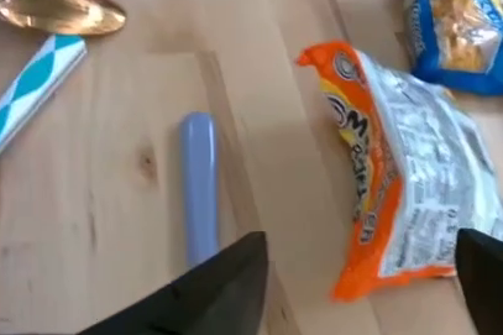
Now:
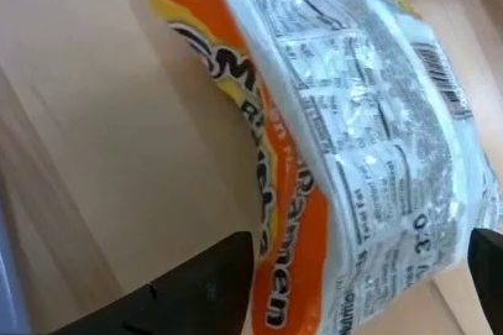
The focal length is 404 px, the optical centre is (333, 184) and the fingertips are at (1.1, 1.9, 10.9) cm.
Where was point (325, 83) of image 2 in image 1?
[409, 126]
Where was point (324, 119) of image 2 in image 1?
[407, 140]
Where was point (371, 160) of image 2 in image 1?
[429, 167]
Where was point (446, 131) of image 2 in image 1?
[475, 172]
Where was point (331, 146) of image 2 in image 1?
[409, 153]
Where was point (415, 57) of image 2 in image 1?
[461, 132]
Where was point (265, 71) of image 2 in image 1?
[380, 113]
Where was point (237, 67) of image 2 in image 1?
[357, 122]
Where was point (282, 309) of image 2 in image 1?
[369, 234]
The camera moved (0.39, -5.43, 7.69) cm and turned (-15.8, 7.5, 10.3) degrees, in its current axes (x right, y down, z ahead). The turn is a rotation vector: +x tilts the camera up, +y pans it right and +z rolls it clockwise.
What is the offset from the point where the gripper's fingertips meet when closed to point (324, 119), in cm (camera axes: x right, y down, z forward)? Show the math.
Match in image 1: (407, 140)
Lens distortion: small
Without the rotation = (407, 140) rotated by (15.8, -7.5, -10.3) degrees = (337, 14)
Shift in y = 14 − 119 = -105 px
Pixels from centre = 14 − 184 = -170 px
Depth = (focal length × move down − pixels from centre × move ahead) / shift = (404 × (-5.43) − (-170) × 7.69) / (-105) = (-2193.72 − (-1307.3)) / (-105) = -886.42 / (-105) = 8.4 cm
Right of the camera = (x − centre x) × depth / focal length = (324 − 333) × 8.4 / 404 = -0.2 cm
Down from the camera = (y − centre y) × depth / focal length = (119 − 184) × 8.4 / 404 = -1.4 cm
Offset = (right, down, depth) − fingertips = (-0.2, -1.4, 8.4) − (1.1, 1.9, 10.9) = (-1.3, -3.3, -2.5) cm
Would the fingertips close on that exact spot? no
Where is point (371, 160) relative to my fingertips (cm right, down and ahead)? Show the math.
Match in image 1: (429, 167)
Lens distortion: small
Without the rotation = (429, 167) rotated by (15.8, -7.5, -10.3) degrees = (363, 40)
Shift in y = 40 − 160 = -120 px
Pixels from centre = 40 − 184 = -144 px
Depth = (focal length × move down − pixels from centre × move ahead) / shift = (404 × (-5.43) − (-144) × 7.69) / (-120) = (-2193.72 − (-1107.36)) / (-120) = -1086.36 / (-120) = 9.1 cm
Right of the camera = (x − centre x) × depth / focal length = (371 − 333) × 9.1 / 404 = 0.9 cm
Down from the camera = (y − centre y) × depth / focal length = (160 − 184) × 9.1 / 404 = -0.5 cm
Offset = (right, down, depth) − fingertips = (0.9, -0.5, 9.1) − (1.1, 1.9, 10.9) = (-0.2, -2.4, -1.8) cm
Would the fingertips close on that exact spot? no
